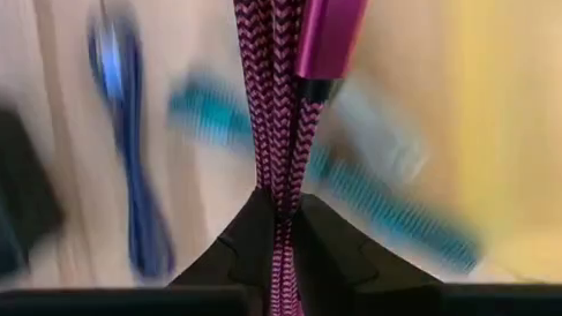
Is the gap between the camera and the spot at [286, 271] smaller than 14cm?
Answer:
yes
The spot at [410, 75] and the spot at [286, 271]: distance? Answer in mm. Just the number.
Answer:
132
